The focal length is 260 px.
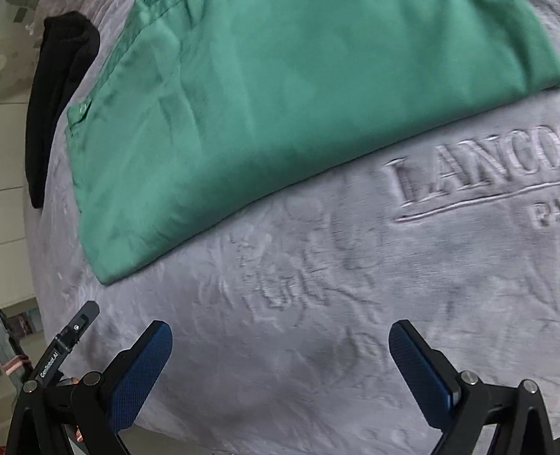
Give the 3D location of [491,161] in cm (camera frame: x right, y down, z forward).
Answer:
(11.3, -3.8, 10.0)

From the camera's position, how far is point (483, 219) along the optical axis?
0.101 metres

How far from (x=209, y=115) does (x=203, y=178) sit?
4.2 centimetres

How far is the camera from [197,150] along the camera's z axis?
0.157m

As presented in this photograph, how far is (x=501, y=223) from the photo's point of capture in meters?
0.095

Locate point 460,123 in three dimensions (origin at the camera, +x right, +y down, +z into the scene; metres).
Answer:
(0.101, -0.061, 0.110)

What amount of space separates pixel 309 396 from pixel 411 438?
7.7 cm

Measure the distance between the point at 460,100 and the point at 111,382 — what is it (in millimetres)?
192

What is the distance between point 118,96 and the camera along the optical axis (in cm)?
23.1

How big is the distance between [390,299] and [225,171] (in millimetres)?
117

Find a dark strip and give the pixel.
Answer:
(60, 102)

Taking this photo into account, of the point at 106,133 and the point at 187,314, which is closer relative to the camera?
the point at 187,314

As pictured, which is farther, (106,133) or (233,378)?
(106,133)

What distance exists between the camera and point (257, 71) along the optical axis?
0.450 feet

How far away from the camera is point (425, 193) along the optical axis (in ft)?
0.390

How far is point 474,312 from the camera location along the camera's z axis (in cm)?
9.8

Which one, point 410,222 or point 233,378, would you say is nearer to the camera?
point 410,222

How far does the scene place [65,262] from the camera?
0.373 metres
